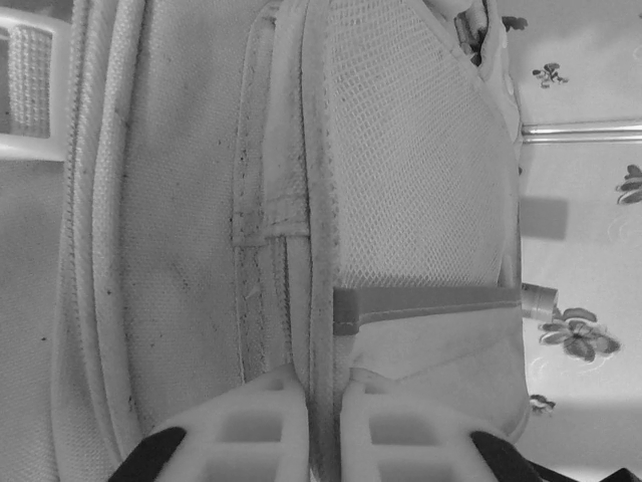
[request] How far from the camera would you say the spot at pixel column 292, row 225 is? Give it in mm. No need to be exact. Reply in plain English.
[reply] I'd estimate 80 mm.
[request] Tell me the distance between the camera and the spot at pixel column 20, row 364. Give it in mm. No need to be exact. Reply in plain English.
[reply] Depth: 103 mm.
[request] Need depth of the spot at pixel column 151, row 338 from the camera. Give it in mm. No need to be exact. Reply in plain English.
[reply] That's 89 mm.
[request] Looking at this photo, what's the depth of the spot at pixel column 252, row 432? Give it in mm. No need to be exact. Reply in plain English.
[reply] About 72 mm from the camera.
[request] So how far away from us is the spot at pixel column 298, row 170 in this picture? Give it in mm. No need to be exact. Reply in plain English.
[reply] Roughly 80 mm.
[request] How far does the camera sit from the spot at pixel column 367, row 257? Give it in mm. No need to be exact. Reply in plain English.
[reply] It's 94 mm away.
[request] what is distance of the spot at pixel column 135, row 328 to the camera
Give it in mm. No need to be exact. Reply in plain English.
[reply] The spot at pixel column 135, row 328 sits about 86 mm away.
